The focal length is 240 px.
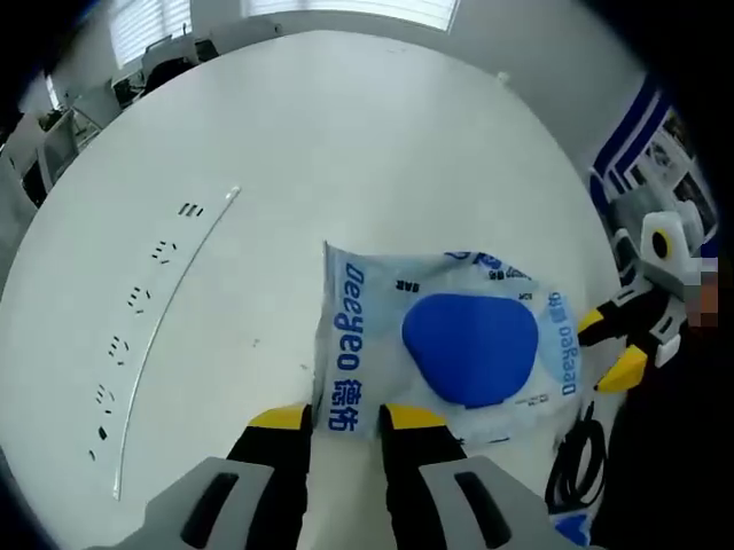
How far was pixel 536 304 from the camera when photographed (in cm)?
14.9

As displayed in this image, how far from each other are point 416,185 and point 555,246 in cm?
17.9

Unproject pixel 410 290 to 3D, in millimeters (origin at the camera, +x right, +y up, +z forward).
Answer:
(31, -1, 143)

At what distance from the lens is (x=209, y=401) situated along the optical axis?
133mm

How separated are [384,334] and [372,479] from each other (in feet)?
0.33

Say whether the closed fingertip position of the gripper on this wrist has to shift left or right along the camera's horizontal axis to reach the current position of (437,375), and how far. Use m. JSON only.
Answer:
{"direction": "right", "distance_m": 0.047}

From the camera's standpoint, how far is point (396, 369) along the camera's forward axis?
12.7 cm

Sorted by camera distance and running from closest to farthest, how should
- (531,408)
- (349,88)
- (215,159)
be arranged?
(531,408) → (215,159) → (349,88)

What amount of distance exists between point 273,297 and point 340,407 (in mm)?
88

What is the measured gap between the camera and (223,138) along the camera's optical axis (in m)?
0.23

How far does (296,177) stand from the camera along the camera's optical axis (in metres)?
0.21

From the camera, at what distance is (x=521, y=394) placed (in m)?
0.13

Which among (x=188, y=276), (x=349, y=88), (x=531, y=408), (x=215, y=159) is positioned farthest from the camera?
(x=349, y=88)

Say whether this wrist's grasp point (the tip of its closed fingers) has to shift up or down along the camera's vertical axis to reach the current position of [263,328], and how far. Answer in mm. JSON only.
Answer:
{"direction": "up", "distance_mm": 24}

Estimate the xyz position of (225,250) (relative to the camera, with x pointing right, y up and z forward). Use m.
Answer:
(-0.108, 0.032, 0.175)

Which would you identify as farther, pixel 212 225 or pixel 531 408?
pixel 212 225

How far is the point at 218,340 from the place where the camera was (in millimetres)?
150

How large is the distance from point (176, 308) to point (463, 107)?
506 millimetres

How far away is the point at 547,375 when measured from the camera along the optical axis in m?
0.13

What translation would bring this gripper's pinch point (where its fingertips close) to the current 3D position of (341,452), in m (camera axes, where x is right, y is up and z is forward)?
(-0.008, -0.052, 0.005)

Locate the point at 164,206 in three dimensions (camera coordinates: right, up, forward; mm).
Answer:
(-209, 89, 189)

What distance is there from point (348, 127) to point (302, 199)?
0.13 metres

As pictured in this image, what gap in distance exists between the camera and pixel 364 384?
12.2 cm

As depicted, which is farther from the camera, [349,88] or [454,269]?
[349,88]

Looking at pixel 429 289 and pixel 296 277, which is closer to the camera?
pixel 429 289

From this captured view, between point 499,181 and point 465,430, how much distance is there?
265mm

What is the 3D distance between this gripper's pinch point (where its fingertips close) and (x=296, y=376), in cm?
4.4
